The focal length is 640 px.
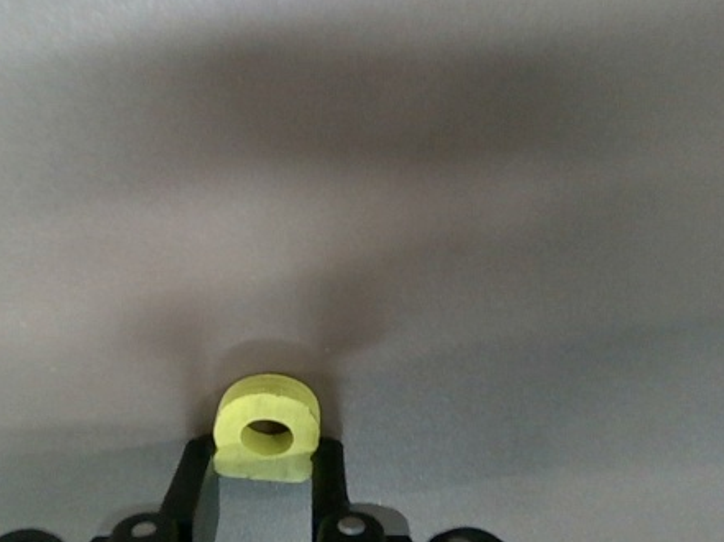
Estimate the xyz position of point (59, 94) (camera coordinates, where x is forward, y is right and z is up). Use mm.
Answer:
(118, -59, 35)

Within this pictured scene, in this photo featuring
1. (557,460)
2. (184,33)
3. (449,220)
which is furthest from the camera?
(557,460)

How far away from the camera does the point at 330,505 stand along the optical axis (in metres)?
0.131

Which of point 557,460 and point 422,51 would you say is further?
point 557,460

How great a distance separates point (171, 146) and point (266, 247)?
29 millimetres

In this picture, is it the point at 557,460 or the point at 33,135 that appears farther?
the point at 557,460

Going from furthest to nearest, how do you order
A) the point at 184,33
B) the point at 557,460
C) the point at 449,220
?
the point at 557,460 > the point at 449,220 > the point at 184,33

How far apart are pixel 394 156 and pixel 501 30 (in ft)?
0.104

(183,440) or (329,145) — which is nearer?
(329,145)

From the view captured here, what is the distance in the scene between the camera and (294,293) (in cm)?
14.2

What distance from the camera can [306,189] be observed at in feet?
0.433

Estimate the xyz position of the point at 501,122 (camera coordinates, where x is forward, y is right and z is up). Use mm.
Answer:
(131, 28, 30)

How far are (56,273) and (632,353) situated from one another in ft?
0.440

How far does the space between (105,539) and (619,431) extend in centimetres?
12.3

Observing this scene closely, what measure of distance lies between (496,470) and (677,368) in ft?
0.165

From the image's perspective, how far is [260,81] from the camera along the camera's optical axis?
0.122m

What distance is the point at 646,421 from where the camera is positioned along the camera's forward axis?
0.547 ft

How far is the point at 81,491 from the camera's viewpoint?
0.520 feet

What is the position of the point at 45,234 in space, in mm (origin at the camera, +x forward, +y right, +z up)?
(130, -68, 8)

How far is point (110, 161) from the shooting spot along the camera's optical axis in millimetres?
125

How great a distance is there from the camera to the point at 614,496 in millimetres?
176

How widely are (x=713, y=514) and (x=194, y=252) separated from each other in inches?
6.07

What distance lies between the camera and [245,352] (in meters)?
0.146
